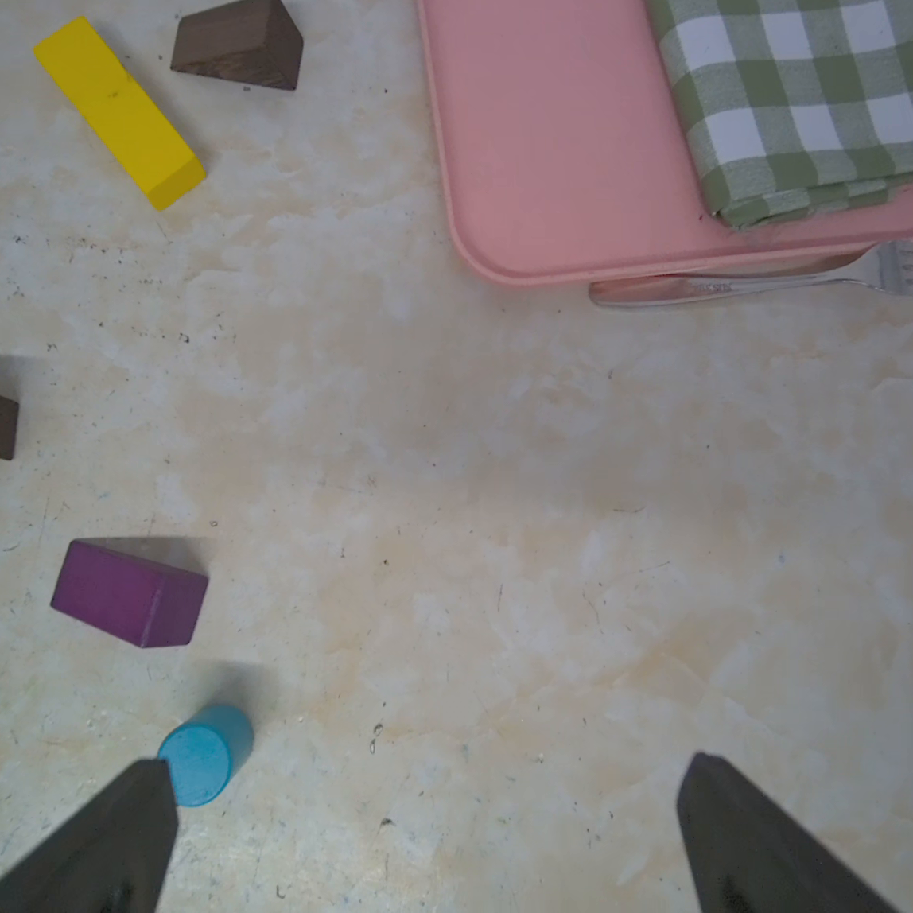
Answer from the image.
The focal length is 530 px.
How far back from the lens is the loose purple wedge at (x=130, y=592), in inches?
approx. 8.8 in
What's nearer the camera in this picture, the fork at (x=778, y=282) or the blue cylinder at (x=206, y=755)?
the blue cylinder
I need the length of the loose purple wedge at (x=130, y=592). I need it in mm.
approx. 62 mm
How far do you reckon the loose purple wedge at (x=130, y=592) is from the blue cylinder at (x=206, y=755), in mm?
approx. 69 mm
